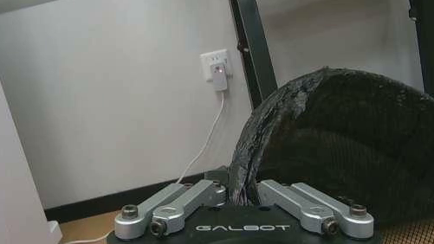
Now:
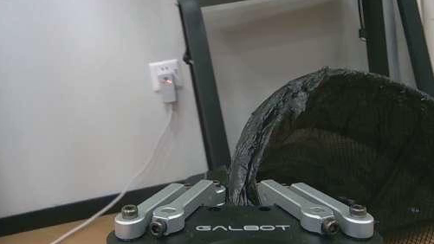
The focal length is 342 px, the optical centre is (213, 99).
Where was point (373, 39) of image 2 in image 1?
[424, 18]
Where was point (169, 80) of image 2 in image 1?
[220, 70]
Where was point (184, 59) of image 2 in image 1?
[237, 47]
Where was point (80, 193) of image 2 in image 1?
[140, 179]
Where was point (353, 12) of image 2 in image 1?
out of view
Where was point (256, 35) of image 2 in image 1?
[303, 22]
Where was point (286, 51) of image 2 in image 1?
[333, 35]
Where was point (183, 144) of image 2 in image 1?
[235, 130]
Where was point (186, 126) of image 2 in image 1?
[238, 113]
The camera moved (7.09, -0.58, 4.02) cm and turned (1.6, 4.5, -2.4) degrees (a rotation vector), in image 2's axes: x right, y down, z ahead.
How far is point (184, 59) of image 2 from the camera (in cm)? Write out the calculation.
In image 1: (237, 47)
Lens distortion: small
With the camera's turn undone = (237, 47) rotated by (-1.6, -4.5, 2.4) degrees = (212, 57)
Shift in x = 212 - 184 = 28 px
Pixels from centre = 212 - 213 = -1 px
Depth = (focal length * move right - pixels from centre * move ahead) / shift = (342 * 7.09 - (-1) * 4.02) / 28 = (2424.78 - (-4.02)) / 28 = 2428.8 / 28 = 86.7 cm
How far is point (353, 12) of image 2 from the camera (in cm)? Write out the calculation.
In image 1: out of view, so can't triangulate
Depth by eye: about 104.2 cm
